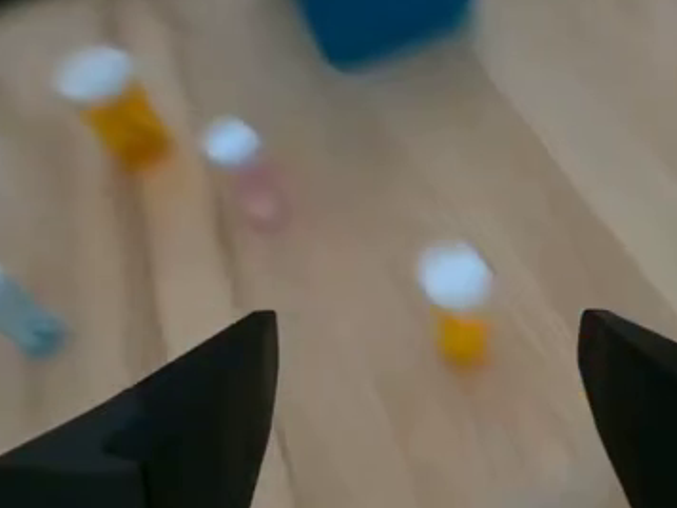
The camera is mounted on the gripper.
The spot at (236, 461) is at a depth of 8.4 cm.
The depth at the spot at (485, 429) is 26.5 cm.
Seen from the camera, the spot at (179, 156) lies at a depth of 40.8 cm.
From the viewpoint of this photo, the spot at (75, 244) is 38.3 cm away.
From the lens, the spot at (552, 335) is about 28.1 cm away.
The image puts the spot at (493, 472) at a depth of 25.4 cm.
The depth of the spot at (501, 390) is 27.2 cm.
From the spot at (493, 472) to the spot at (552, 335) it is 6.8 cm.
